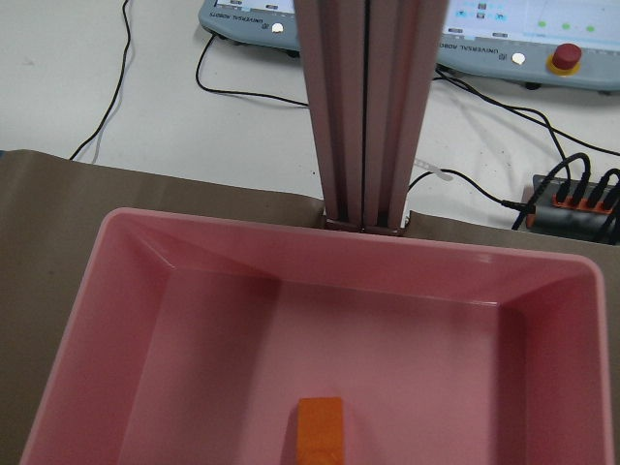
- Pick the nearer of the surface at x=360, y=130 and the surface at x=384, y=178. Use a full sentence.
- Of the surface at x=360, y=130 and the surface at x=384, y=178, the lower depth value goes to the surface at x=360, y=130.
- Range to the surface at x=242, y=307? Use a full sentence.
- The camera is separated from the surface at x=242, y=307 by 38.0 cm.
- Find the depth of the surface at x=431, y=310. Use a full sentence.
- The camera is separated from the surface at x=431, y=310 by 36.2 cm.
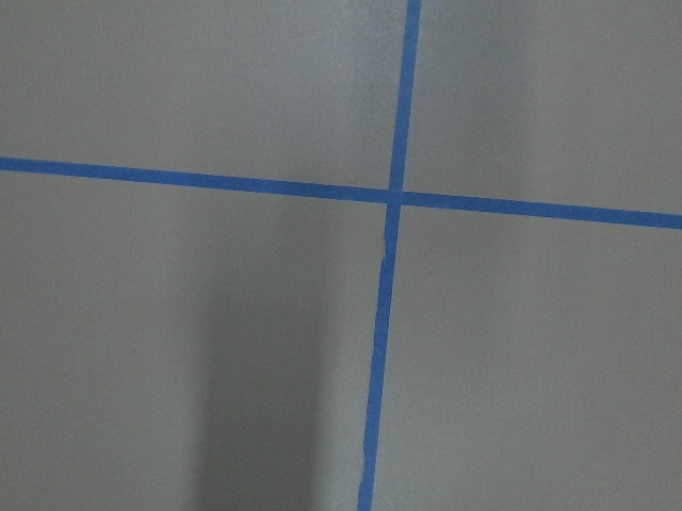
- Range to the surface at x=510, y=484? Use a full sentence.
- The camera is separated from the surface at x=510, y=484 by 34.6 cm.
- Find the depth of the surface at x=320, y=230. Use a full sentence.
- The camera is separated from the surface at x=320, y=230 by 36.0 cm.
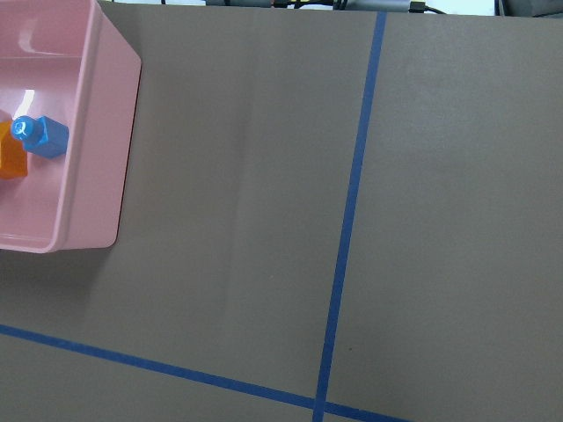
- Range to the surface at x=265, y=324? Use a full sentence.
- The camera is separated from the surface at x=265, y=324 by 40.6 cm.
- Find the depth of the surface at x=90, y=389. Use a full sentence.
- The camera is separated from the surface at x=90, y=389 by 43.0 cm.
